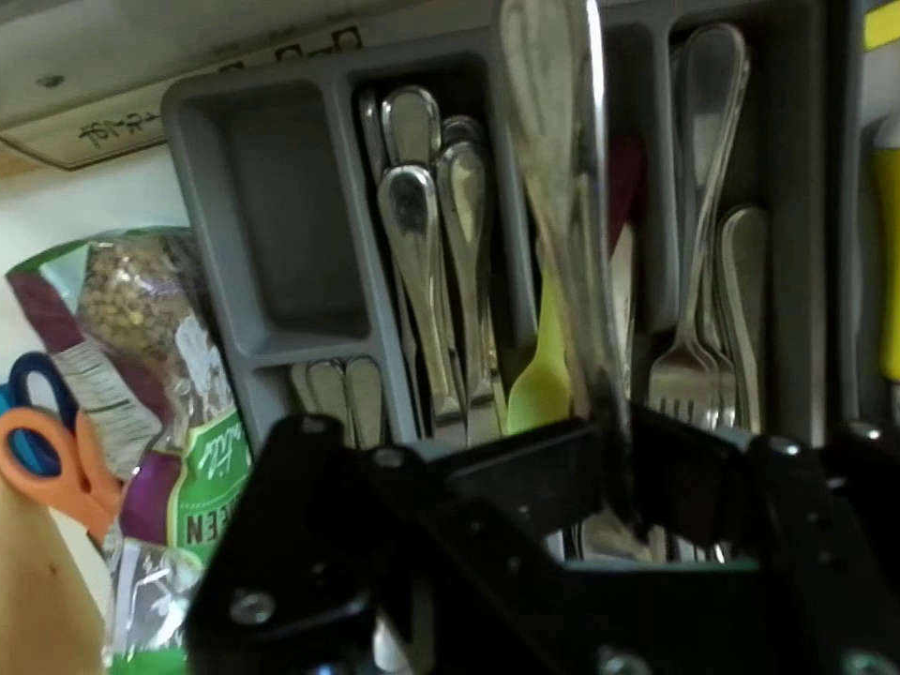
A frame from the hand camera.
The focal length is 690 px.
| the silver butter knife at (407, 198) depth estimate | 28.6 centimetres. |
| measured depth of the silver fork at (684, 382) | 31.8 centimetres. |
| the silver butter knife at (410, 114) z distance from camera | 28.3 centimetres. |
